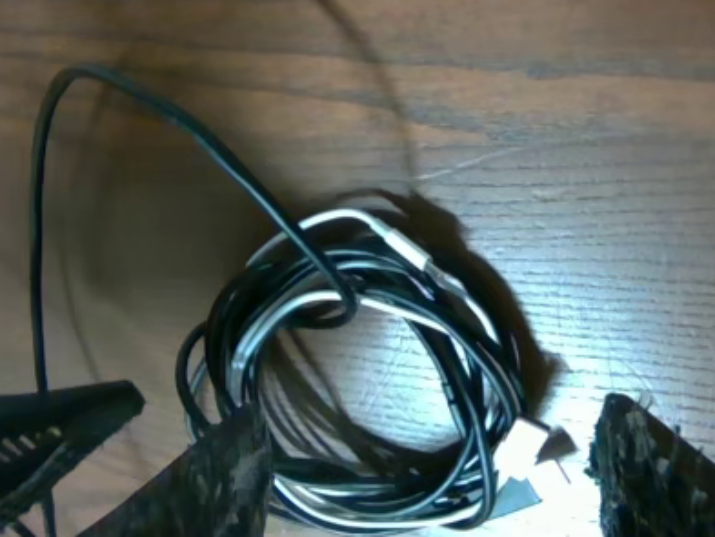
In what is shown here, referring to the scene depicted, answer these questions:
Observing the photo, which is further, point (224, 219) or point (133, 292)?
point (133, 292)

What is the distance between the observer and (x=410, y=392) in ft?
0.78

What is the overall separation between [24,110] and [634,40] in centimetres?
25.8

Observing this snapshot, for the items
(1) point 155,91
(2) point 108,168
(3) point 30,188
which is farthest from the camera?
(3) point 30,188

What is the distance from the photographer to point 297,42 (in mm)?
212

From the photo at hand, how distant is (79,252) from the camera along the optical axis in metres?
0.29

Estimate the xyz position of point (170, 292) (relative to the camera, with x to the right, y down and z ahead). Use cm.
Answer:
(-8.3, 1.0, 27.6)

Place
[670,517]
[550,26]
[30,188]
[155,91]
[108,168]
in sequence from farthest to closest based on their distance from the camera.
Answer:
[30,188]
[108,168]
[155,91]
[550,26]
[670,517]

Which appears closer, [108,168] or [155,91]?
[155,91]

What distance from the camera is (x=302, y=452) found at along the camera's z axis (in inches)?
10.70

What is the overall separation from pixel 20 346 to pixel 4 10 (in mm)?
170

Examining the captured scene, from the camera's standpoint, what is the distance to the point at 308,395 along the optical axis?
0.26 meters

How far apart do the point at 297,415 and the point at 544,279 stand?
128 mm

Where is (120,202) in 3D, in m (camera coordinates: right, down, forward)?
(-0.104, -0.029, 0.272)

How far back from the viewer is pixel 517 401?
203mm

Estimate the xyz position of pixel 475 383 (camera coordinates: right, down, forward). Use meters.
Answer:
(0.042, 0.040, 0.206)

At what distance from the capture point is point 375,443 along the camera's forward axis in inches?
9.95

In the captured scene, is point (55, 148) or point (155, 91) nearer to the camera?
point (155, 91)

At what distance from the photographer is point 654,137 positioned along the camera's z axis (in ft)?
0.56

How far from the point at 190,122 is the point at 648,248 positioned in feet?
0.58

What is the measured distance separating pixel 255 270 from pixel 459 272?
0.08 meters

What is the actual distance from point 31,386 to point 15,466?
0.427ft

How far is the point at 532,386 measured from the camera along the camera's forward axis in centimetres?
21.3
